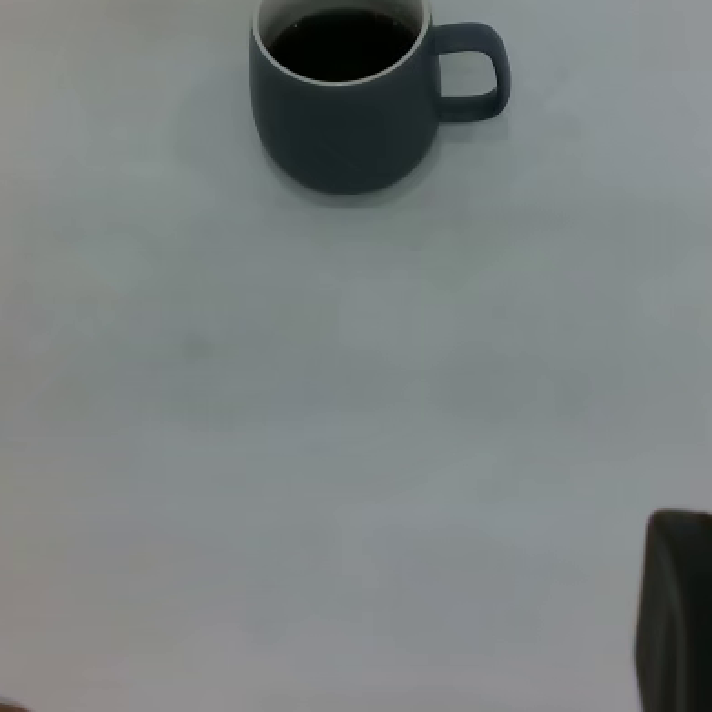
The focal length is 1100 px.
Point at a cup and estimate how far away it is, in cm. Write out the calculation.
Position in the image: (337, 132)
Edge pixels: (258, 133), (431, 18)
Apparent size = sqrt((431 - 258)^2 + (133 - 18)^2) = 208 px
Physical size ≈ 10.5 cm
Distance from the camera = focal length * physical size / apparent size = 1100 * 10.5 / 208 = 55.5 cm
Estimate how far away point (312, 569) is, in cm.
48.9
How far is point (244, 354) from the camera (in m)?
0.540
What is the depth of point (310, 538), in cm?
49.6
